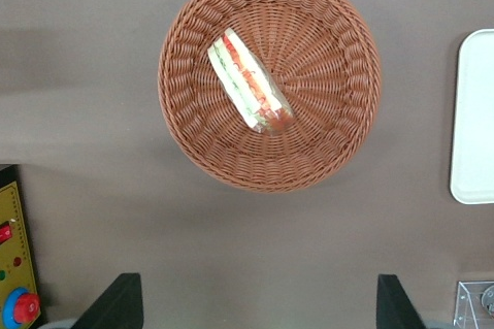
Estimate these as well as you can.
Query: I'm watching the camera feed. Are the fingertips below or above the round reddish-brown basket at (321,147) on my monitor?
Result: below
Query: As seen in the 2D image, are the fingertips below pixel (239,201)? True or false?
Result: true
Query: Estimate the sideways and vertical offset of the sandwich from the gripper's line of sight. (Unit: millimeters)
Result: 37 left, 82 up
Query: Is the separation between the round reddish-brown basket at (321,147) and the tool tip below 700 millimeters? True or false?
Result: true
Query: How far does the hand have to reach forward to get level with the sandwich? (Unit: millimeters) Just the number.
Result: 333
